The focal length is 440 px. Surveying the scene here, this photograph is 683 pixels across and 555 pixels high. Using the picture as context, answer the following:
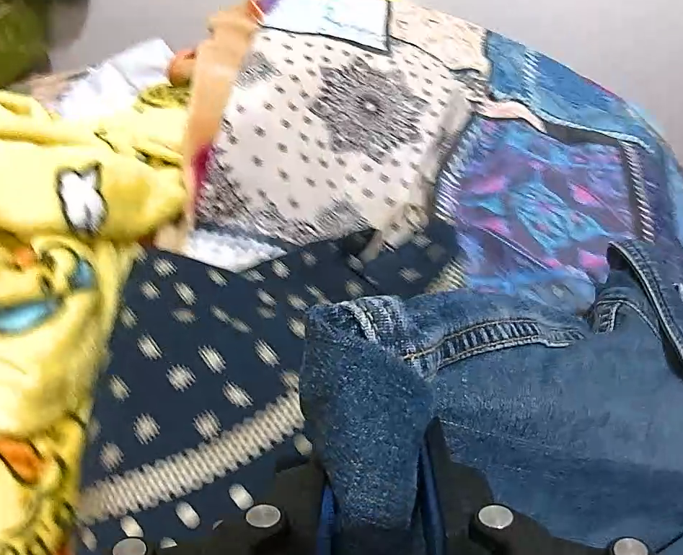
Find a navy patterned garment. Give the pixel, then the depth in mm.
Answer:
[207,374], 215 mm

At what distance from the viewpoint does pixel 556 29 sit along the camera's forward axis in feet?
3.48

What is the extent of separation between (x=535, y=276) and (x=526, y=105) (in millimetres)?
271

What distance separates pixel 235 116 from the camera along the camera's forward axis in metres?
0.33

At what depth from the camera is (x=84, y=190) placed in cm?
23.8

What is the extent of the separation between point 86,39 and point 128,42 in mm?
160

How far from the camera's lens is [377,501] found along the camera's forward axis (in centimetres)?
8.7

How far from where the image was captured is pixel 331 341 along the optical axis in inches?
4.49

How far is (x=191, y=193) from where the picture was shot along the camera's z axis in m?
0.32

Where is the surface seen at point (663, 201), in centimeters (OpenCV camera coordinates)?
(36.7, -9.8, 40.8)

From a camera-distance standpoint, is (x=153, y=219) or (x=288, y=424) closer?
(x=288, y=424)

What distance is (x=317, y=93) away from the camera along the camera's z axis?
0.36 meters

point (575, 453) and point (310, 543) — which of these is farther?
point (575, 453)

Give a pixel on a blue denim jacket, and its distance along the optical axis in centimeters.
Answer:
[596,433], 13.1 centimeters

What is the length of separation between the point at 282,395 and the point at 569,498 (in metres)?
0.14

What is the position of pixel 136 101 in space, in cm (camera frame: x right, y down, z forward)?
(-19.2, -16.6, 35.8)

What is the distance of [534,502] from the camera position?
125mm

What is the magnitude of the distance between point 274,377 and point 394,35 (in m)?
0.39

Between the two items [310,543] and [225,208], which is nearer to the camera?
[310,543]
